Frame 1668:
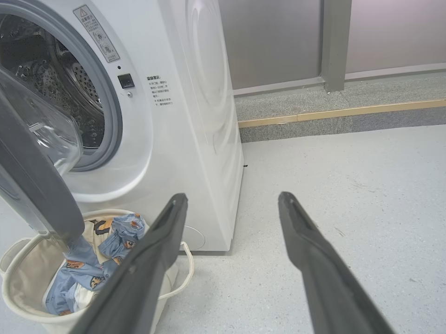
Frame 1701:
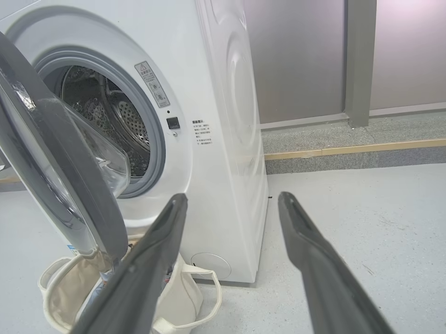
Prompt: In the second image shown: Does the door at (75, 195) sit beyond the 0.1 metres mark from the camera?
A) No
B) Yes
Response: B) Yes

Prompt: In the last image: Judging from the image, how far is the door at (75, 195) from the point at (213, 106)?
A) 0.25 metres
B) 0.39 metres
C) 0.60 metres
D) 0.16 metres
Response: A) 0.25 metres

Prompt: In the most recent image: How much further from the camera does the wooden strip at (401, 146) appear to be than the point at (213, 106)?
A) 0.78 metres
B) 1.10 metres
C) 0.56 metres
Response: C) 0.56 metres

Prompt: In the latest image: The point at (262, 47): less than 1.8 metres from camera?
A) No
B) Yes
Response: B) Yes

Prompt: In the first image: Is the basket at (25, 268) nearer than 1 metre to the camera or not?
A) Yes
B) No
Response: A) Yes

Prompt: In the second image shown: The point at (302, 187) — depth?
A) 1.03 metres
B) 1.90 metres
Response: A) 1.03 metres

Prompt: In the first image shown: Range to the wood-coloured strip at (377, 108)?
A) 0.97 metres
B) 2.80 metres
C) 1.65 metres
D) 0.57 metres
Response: A) 0.97 metres

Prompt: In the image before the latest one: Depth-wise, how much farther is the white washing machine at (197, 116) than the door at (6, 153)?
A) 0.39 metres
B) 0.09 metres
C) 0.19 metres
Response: C) 0.19 metres

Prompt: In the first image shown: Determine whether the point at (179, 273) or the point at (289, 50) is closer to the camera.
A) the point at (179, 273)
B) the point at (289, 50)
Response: A) the point at (179, 273)

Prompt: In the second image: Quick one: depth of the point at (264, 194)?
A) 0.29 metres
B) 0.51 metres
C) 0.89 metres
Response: C) 0.89 metres

